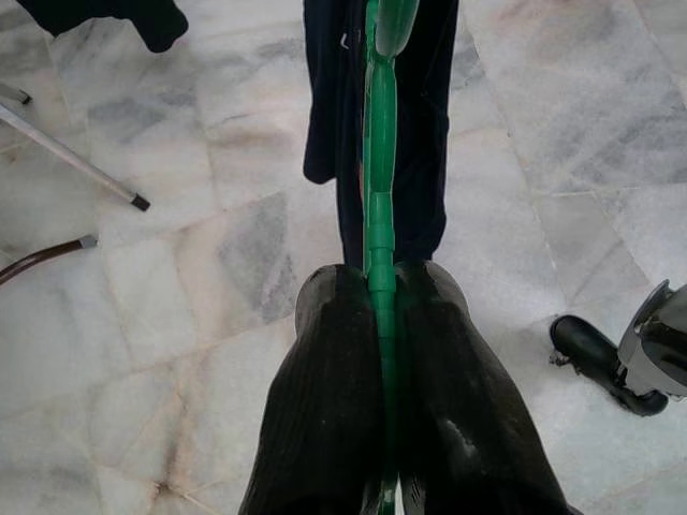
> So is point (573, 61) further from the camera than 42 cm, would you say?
Yes.
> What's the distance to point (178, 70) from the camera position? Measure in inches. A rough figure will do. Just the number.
38
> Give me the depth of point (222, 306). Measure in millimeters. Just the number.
817
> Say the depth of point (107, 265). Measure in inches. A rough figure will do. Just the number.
34
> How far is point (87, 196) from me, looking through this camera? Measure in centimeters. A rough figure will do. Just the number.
91
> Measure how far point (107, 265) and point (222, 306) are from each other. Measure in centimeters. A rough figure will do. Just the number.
27
